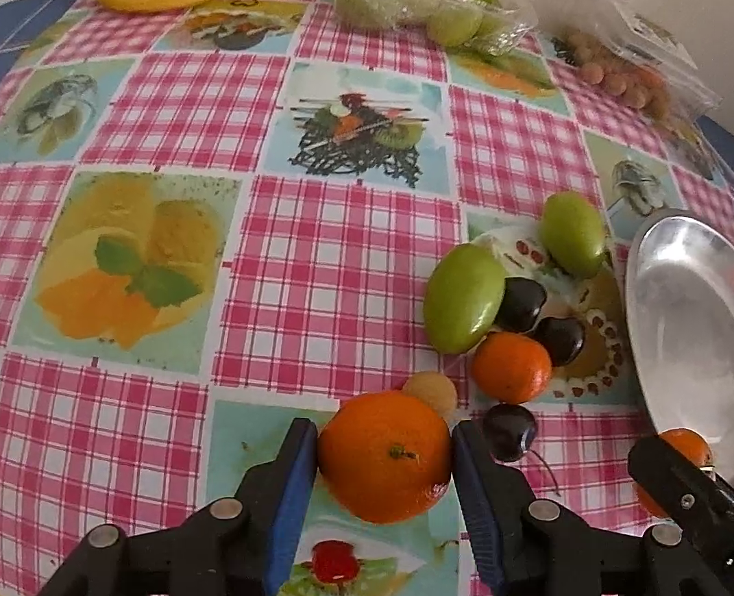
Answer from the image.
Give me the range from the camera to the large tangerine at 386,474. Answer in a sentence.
The range from the camera to the large tangerine at 386,474 is 101 mm.
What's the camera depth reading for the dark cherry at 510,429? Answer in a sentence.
From the lens, the dark cherry at 510,429 is about 176 mm away.
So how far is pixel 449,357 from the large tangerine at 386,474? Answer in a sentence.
Taking depth into account, pixel 449,357 and the large tangerine at 386,474 are 113 mm apart.
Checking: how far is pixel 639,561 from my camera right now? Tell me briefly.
From the lens, pixel 639,561 is about 56 mm away.
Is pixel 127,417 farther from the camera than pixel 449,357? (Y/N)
N
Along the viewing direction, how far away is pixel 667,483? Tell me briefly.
Judging by eye, pixel 667,483 is 107 mm from the camera.
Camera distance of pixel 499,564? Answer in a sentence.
From where the picture was taken, pixel 499,564 is about 62 mm away.
